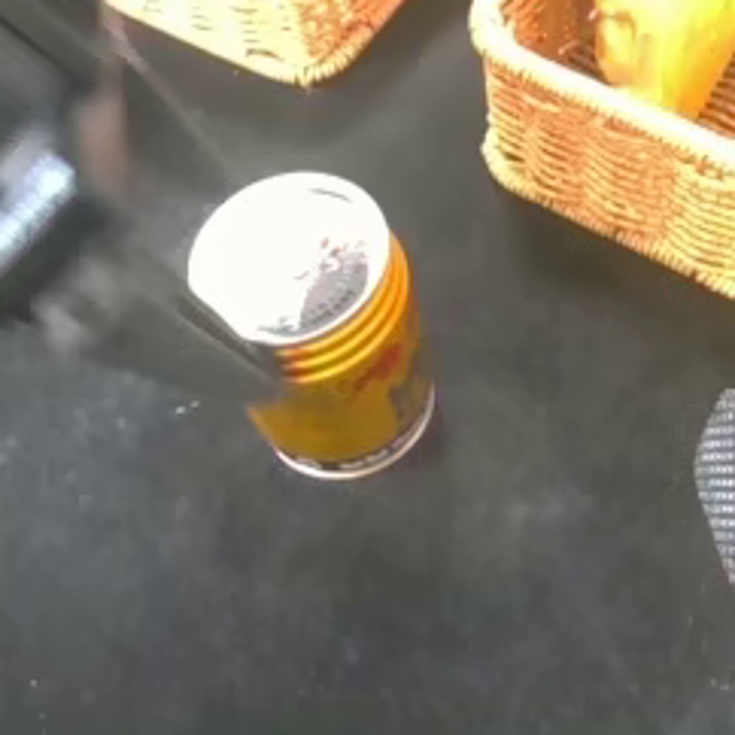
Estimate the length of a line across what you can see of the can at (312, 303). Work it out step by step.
Real size ≈ 10.7 cm
Opposite edges: (256, 182), (387, 466)
Apparent size = sqrt((387 - 256)^2 + (466 - 182)^2) = 313 px
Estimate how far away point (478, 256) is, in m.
0.375
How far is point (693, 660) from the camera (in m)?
0.298
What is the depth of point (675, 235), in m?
0.335
